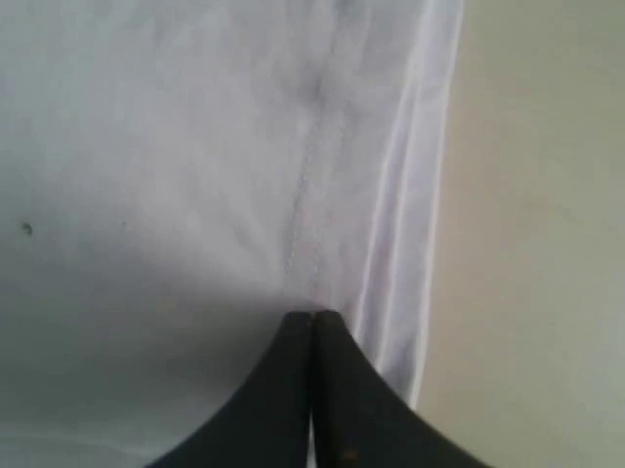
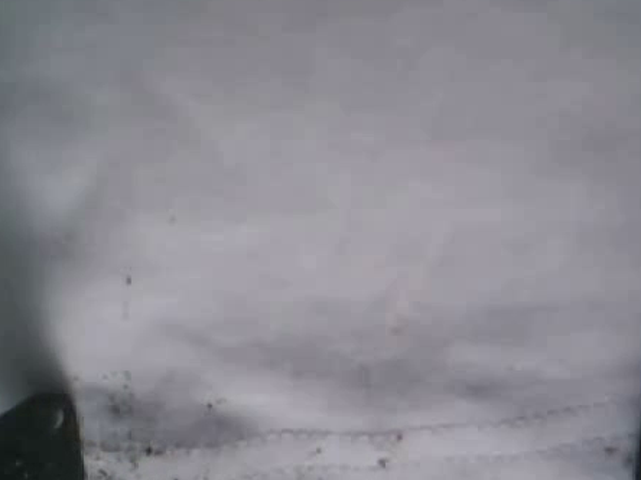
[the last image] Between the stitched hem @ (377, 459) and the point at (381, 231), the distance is four centimetres.
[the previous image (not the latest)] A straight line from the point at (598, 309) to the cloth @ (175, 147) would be eleven centimetres long.
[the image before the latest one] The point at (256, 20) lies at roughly twelve centimetres from the camera.
